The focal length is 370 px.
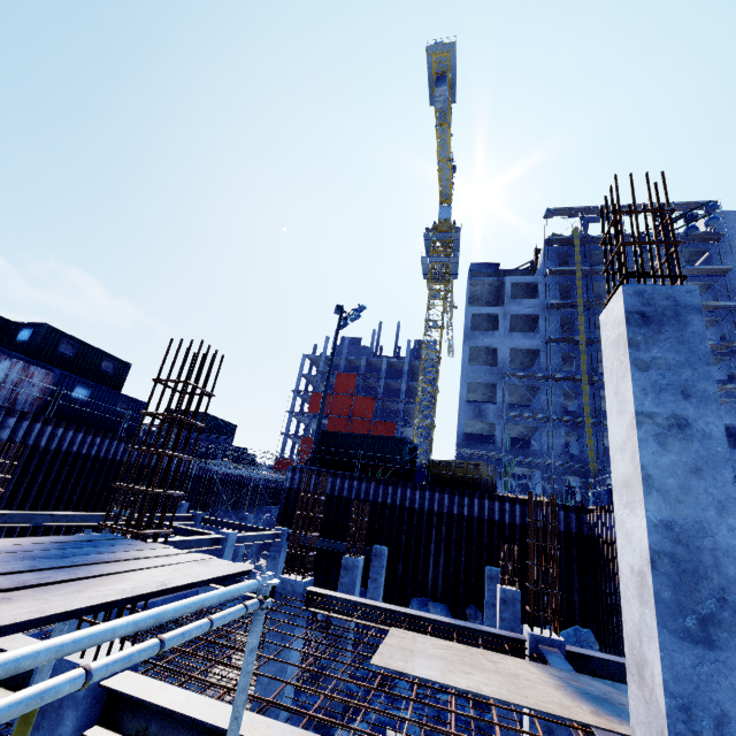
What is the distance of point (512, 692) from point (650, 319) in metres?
4.49

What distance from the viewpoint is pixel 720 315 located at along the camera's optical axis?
34.7 meters

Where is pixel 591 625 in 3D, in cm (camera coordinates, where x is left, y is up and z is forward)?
(-979, -1125, 1611)

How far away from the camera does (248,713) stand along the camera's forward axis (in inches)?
127

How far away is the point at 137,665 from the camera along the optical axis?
3.71m

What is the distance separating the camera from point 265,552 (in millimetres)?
26172

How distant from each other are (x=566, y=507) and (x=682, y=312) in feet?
58.7

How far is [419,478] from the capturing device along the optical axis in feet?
105

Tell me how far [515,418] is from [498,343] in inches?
318

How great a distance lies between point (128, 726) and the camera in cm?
326

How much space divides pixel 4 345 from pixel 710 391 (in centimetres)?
2901

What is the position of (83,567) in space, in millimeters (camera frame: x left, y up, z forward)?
(1457, -1021, 1884)

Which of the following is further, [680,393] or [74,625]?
[74,625]

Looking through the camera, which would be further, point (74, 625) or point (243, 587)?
point (74, 625)

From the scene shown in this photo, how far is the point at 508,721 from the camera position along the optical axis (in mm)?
9977

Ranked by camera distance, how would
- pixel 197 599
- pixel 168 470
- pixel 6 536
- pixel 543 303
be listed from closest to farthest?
pixel 197 599
pixel 168 470
pixel 6 536
pixel 543 303

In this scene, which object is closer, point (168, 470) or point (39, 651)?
point (39, 651)

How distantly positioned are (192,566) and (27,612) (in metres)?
1.14

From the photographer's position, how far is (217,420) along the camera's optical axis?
137ft

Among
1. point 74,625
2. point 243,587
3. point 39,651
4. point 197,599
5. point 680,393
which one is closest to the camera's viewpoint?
point 39,651

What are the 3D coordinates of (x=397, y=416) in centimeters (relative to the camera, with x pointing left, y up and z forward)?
(-482, -804, 6053)

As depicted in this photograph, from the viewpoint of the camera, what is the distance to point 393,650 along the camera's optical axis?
16.7 ft

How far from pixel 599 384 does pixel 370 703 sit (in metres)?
31.1
